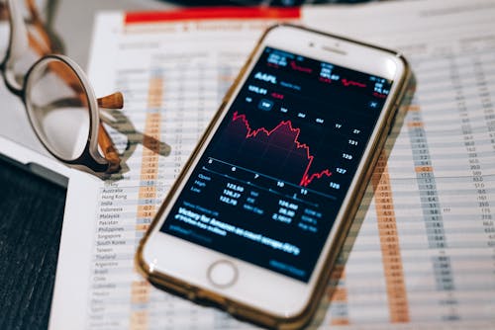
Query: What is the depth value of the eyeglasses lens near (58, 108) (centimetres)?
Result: 38.4 cm
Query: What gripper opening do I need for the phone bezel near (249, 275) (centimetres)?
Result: 6.4 cm
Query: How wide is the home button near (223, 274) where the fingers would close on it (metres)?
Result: 0.011 m
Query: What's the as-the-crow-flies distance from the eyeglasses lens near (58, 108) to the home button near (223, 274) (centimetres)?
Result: 12.3 cm
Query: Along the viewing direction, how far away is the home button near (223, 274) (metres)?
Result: 0.320 m
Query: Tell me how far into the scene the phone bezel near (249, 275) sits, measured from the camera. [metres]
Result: 0.320 m
